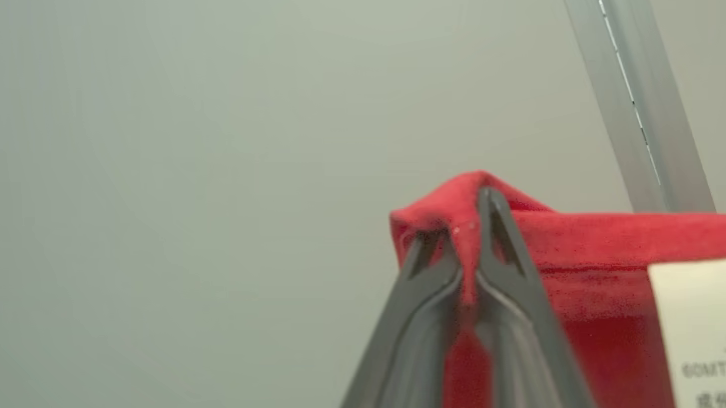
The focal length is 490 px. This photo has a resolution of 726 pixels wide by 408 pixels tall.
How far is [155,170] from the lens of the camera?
467 mm

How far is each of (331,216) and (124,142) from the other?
7.51 inches

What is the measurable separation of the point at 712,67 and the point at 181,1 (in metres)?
0.507

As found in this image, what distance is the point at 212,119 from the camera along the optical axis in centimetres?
47.5

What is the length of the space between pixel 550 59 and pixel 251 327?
1.205 feet

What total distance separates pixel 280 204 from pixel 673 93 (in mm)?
386

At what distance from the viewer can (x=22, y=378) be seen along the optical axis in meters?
0.487

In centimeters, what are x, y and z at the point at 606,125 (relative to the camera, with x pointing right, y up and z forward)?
(22.9, 7.4, 43.0)

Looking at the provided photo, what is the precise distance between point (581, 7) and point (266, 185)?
13.36 inches

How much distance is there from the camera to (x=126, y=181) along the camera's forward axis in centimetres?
46.6

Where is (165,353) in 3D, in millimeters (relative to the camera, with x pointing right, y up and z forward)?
(-171, -131, 472)

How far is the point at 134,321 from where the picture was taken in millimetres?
474

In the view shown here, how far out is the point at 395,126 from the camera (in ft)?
1.490

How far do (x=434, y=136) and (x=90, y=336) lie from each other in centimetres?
35.0

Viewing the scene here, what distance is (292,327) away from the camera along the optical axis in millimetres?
460

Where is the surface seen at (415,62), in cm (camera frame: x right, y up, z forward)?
(4.8, 13.3, 45.0)

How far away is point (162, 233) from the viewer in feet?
1.545

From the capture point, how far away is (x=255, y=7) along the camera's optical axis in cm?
46.9
